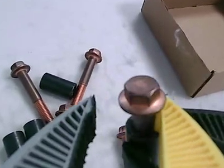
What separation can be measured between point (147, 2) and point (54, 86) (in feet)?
0.554

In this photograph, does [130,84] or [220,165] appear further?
[130,84]

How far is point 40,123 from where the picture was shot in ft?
0.765

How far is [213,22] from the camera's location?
14.48 inches

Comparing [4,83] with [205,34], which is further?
[205,34]

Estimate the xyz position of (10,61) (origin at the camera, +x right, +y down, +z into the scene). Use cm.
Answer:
(-11.0, -2.5, 27.6)

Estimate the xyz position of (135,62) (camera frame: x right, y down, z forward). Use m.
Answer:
(0.029, -0.026, 0.305)

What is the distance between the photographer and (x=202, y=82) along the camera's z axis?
0.266 m

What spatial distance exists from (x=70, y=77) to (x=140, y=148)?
167mm

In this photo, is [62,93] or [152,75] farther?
[152,75]

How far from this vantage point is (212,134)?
0.130 m

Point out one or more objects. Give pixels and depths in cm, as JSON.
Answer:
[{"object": "open brown cardboard box", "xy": [173, 50], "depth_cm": 29.9}, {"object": "loose black sleeve", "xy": [59, 85], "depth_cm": 25.5}]

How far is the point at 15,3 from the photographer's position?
1.053 ft

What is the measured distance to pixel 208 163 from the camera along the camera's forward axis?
0.290 feet

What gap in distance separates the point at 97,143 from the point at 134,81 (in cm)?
14.8

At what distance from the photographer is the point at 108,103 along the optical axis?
10.65 inches

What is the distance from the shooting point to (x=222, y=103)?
0.968 feet

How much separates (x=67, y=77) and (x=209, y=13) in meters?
0.243
